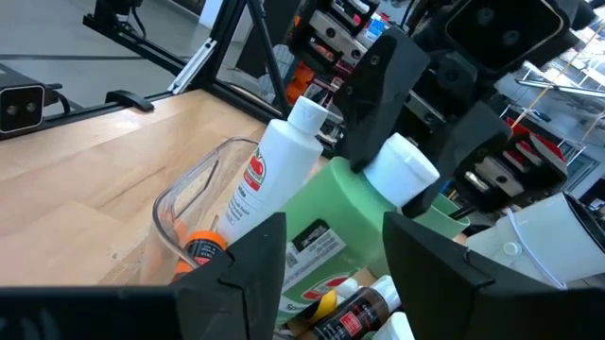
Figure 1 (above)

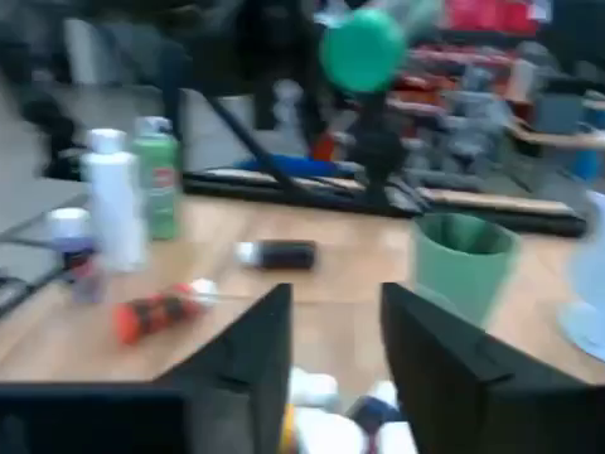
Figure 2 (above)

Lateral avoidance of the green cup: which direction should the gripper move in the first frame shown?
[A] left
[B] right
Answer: [A]
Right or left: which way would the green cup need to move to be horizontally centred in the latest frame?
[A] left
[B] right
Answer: [A]
